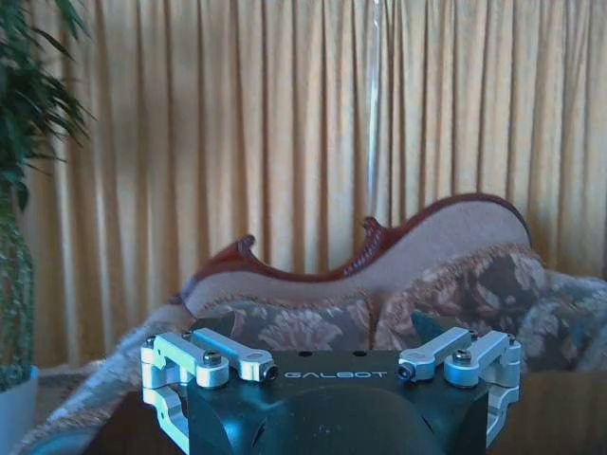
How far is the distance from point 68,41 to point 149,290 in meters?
1.45

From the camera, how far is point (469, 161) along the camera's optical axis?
2.35 m

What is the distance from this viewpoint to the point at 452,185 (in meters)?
2.36

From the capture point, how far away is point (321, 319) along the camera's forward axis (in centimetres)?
148.2

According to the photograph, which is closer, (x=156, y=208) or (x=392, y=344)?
(x=392, y=344)

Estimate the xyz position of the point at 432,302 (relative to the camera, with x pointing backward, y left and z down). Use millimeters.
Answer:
(-1486, -507, 278)

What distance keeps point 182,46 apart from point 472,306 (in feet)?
6.58

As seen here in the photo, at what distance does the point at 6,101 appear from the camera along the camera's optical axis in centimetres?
135.4

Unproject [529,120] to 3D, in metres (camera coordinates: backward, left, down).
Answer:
(-2.361, -1.425, -0.715)

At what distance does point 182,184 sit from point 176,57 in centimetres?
71.3

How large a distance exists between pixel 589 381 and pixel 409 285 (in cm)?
102.7

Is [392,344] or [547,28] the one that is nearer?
[392,344]

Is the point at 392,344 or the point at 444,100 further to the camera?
the point at 444,100

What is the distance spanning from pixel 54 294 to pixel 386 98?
225.5cm

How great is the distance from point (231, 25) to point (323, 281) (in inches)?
60.56

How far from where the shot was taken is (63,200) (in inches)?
82.69

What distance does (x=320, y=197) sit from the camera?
2248 millimetres

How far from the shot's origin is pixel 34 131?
151.7 cm

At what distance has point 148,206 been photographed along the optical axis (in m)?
2.17

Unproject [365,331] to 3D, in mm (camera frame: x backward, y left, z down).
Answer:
(-1505, -242, 396)

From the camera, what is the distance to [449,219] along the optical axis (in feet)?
5.72
